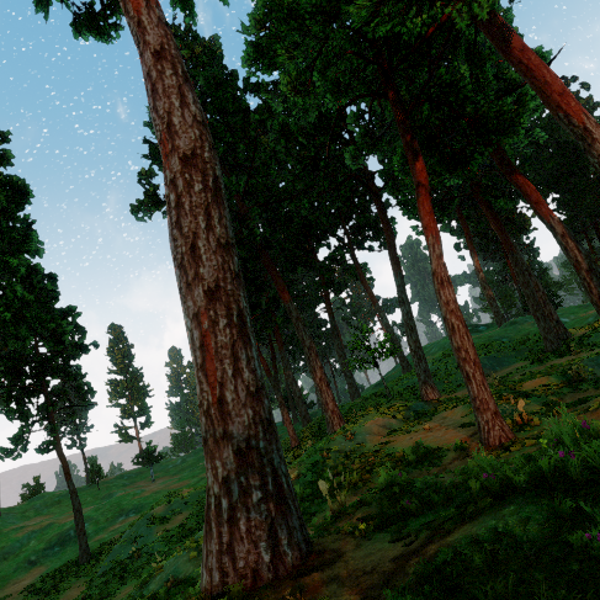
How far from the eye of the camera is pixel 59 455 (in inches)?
1148

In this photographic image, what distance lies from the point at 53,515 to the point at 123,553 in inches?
1079

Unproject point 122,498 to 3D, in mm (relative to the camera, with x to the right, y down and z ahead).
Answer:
(-19588, 21975, 41975)

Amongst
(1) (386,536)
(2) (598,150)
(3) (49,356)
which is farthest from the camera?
(3) (49,356)

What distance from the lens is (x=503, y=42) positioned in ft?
31.3

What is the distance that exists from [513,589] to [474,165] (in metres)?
13.9

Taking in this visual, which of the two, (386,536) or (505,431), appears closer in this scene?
(386,536)

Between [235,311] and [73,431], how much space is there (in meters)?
72.4

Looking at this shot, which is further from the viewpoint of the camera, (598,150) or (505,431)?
(505,431)

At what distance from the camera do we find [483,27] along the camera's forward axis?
9912 millimetres

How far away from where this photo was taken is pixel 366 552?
4.71 metres

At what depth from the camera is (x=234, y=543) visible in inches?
189

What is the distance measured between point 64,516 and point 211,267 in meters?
48.5

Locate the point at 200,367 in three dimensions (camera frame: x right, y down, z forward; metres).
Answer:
(-1.52, 1.05, 5.94)

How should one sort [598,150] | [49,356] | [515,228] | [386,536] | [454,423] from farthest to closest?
[515,228] → [49,356] → [454,423] → [598,150] → [386,536]

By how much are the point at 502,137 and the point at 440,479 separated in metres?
10.8

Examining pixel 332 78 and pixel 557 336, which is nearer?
pixel 332 78

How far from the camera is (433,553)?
13.0ft

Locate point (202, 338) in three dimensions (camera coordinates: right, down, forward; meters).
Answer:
(-1.50, 0.61, 6.01)

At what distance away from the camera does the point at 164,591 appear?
31.7 feet

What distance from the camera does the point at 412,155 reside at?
42.1 ft

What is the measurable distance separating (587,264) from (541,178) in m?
63.7

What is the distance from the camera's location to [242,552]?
4733mm
